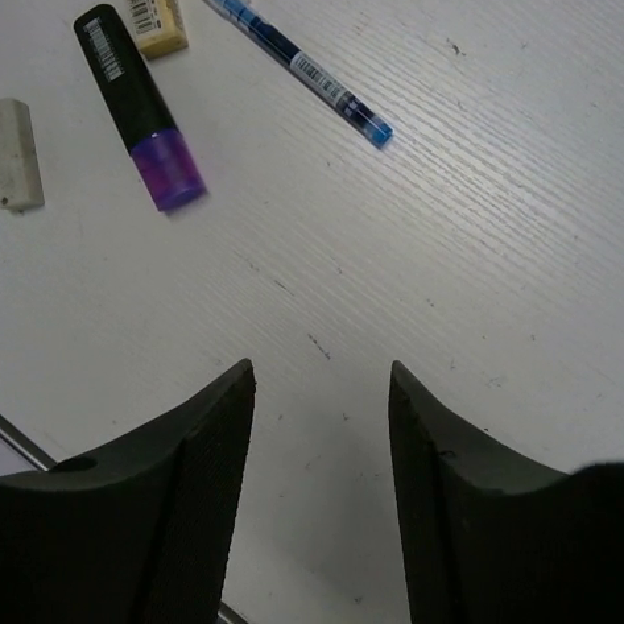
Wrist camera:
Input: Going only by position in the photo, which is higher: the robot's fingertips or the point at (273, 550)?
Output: the robot's fingertips
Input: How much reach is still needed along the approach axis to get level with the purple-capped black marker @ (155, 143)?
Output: 13.8 cm
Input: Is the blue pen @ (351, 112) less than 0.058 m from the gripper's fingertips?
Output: no
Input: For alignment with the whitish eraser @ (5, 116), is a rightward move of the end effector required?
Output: no
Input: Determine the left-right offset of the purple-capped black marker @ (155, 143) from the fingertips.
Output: 8.4 cm to the left
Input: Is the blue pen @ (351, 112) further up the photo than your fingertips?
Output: yes
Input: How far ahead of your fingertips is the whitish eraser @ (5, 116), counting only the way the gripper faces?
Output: 16.3 cm
